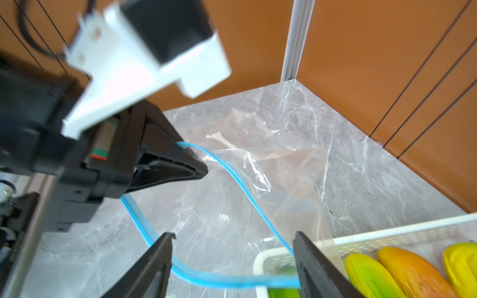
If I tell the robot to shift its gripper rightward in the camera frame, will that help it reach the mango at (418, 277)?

Yes.

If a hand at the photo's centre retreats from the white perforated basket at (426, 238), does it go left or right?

Left.

